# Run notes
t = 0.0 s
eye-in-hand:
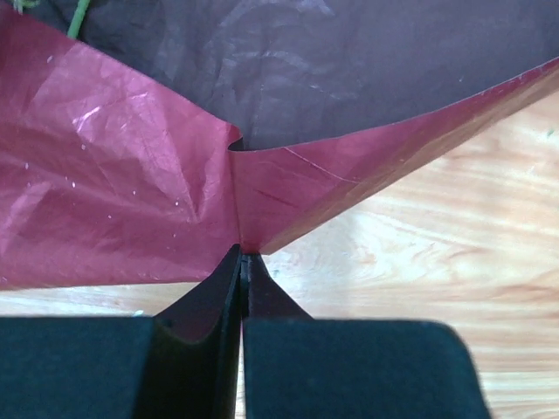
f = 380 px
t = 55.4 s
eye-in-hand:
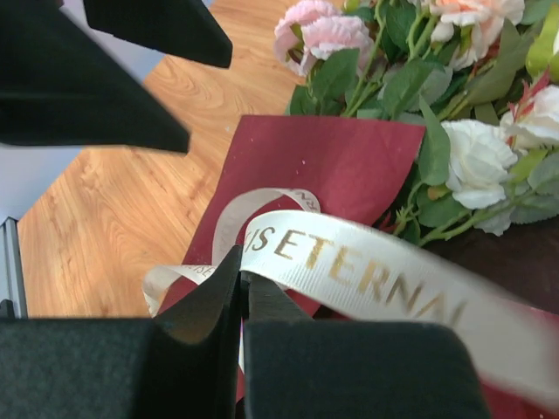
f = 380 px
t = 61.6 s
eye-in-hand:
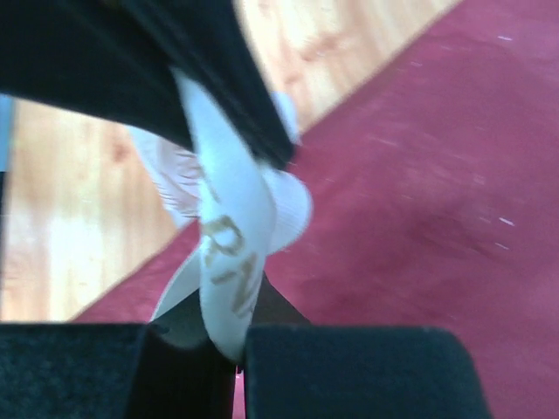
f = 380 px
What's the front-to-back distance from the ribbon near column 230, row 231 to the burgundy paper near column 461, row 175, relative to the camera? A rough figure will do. Roughly 10 cm
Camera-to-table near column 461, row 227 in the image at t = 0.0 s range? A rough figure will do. Roughly 26 cm
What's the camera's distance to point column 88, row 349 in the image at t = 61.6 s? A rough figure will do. Roughly 3 cm
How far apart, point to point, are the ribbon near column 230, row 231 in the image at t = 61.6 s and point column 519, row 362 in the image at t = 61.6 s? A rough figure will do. Roughly 13 cm
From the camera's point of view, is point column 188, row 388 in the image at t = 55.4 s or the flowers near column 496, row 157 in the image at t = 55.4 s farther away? The flowers near column 496, row 157 in the image at t = 55.4 s
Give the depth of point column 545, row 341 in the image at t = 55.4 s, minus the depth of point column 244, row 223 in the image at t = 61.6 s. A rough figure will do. 9 cm
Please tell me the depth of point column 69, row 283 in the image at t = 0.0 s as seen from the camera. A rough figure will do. Roughly 19 cm
